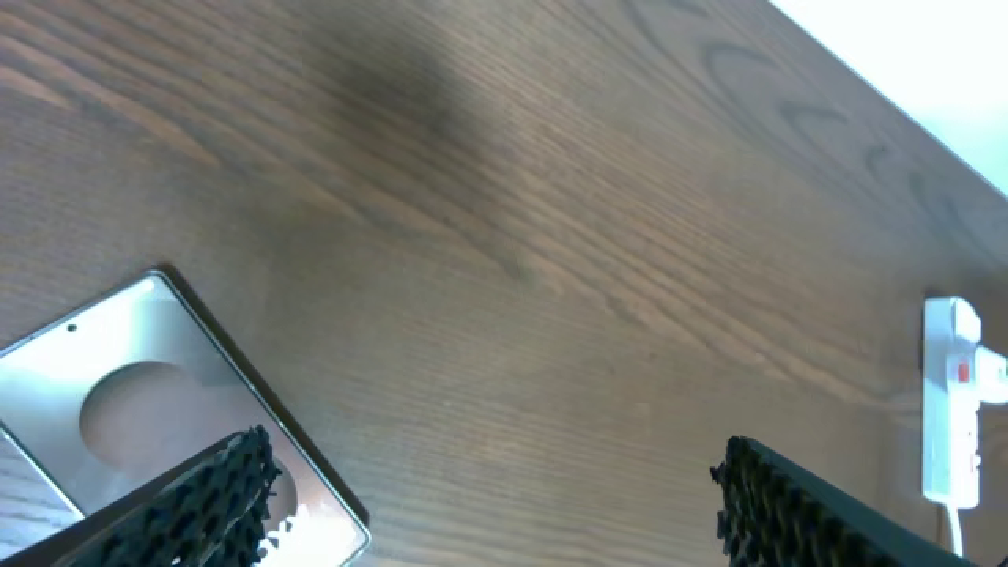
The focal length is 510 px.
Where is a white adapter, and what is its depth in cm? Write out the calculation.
Position in the image: (964, 367)
Edges: (965, 300), (965, 507)
Apparent size = 507 - 300 = 207 px
Physical size ~ 20.9 cm
Depth = focal length * physical size / apparent size = 510 * 20.9 / 207 = 51.5 cm
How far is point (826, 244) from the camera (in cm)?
48.8
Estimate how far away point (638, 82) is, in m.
0.39
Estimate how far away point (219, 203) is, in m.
0.25
